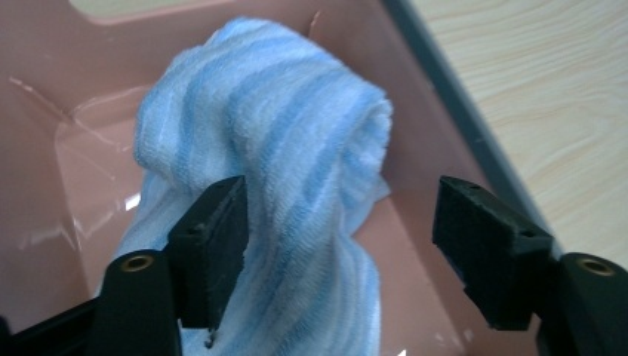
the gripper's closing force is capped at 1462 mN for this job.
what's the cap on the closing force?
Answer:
the closing force is capped at 1462 mN.
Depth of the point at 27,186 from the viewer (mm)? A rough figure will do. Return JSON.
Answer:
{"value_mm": 152}
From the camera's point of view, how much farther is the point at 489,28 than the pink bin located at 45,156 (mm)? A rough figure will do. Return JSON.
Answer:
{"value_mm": 102}
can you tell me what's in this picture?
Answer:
a crumpled blue and white striped cloth sits in a pink bin on a light wood-look surface, with two black gripper fingers in front.
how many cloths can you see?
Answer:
there is one cloth.
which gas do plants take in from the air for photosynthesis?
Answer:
carbon dioxide
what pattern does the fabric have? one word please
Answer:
striped
